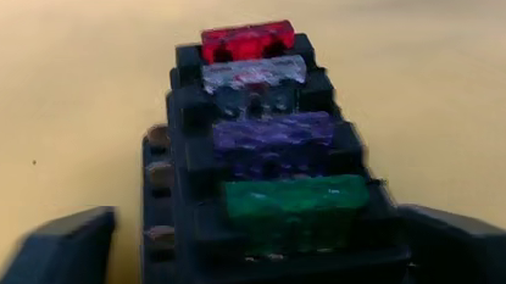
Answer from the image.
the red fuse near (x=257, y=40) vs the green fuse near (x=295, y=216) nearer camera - the green fuse
